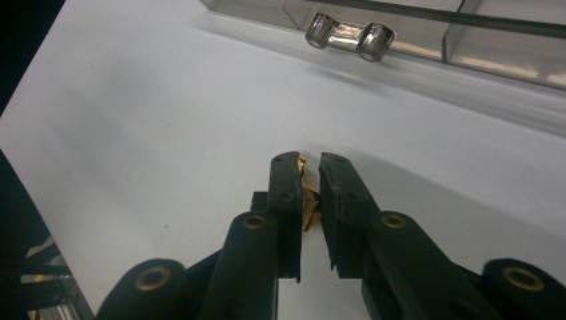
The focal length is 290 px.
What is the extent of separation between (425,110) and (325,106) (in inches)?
1.61

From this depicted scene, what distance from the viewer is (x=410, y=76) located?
0.115 meters

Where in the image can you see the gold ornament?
[309,203]

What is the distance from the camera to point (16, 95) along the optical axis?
1.004 feet

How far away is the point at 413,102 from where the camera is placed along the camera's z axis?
11.2 cm

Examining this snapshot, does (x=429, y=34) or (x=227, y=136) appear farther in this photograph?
(x=227, y=136)

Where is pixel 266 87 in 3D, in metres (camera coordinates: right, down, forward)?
(-0.008, -0.037, 0.149)

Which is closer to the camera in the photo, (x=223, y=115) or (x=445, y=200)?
(x=445, y=200)

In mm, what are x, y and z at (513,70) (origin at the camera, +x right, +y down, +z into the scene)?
(74, -29, 92)

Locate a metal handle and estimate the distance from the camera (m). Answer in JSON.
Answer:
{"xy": [343, 34], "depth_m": 0.115}

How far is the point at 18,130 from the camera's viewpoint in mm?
285

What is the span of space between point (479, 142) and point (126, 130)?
0.203 meters

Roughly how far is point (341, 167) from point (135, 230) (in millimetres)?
138

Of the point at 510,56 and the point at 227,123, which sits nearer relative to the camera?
the point at 510,56

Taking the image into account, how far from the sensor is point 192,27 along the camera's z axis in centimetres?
19.2

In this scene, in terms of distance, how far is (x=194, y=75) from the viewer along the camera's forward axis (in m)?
0.179

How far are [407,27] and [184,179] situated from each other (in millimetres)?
129

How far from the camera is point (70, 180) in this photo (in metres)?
0.219

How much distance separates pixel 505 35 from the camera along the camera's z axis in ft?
0.262
